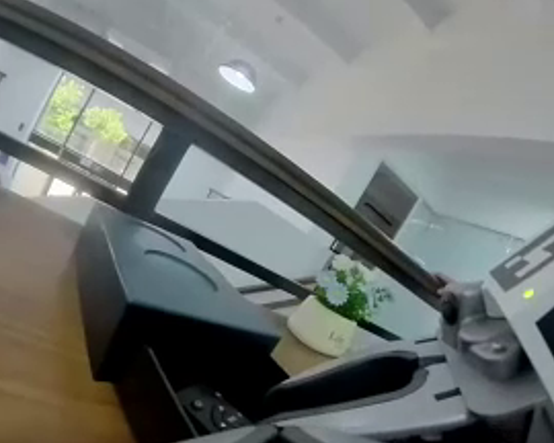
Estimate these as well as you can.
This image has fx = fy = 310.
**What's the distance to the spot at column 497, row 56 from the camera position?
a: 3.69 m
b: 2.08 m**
b: 2.08 m

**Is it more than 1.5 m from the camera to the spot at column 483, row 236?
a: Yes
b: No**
a: Yes

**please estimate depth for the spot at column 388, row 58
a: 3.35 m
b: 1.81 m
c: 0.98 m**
a: 3.35 m

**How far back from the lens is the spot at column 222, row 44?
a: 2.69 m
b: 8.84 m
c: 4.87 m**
c: 4.87 m

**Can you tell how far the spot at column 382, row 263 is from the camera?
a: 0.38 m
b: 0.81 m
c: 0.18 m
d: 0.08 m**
b: 0.81 m

